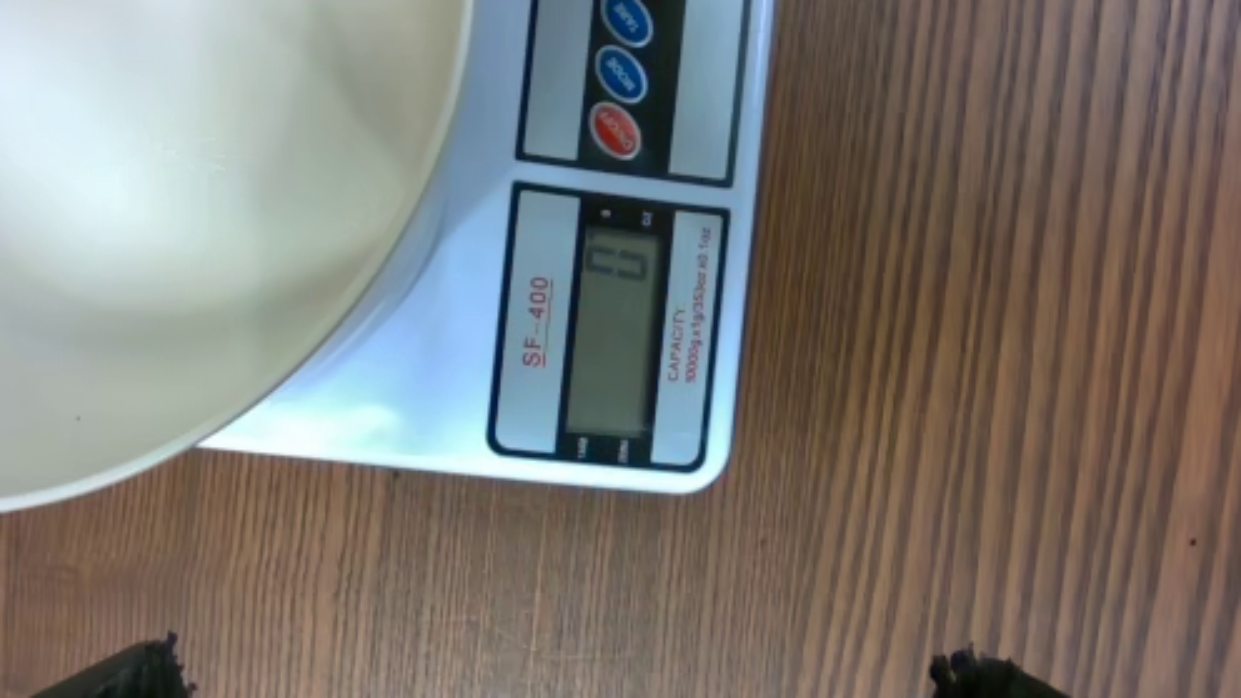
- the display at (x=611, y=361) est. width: 2.0 centimeters
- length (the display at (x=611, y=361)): 5.0 centimeters
